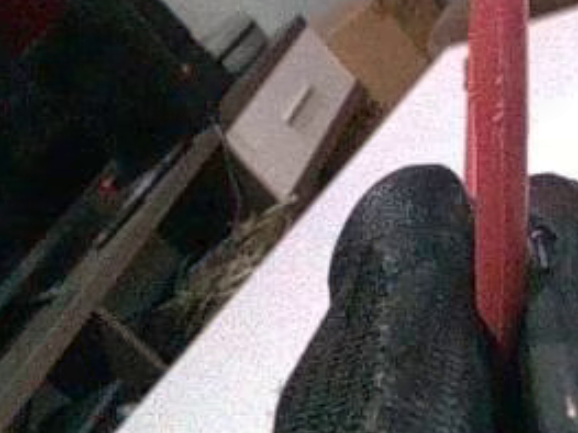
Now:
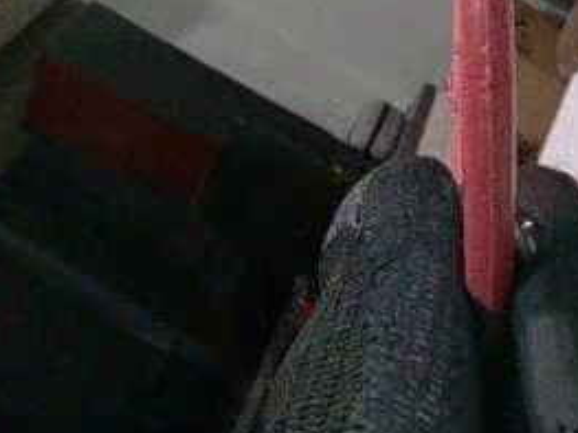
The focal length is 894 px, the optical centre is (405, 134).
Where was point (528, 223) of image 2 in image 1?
on the gripper
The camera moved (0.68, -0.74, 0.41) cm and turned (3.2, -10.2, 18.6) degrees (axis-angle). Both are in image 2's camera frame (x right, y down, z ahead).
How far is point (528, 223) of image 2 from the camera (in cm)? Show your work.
Same point in image 1: it moves with the camera, so can't triangulate
Depth by eye ≈ 7.5 cm
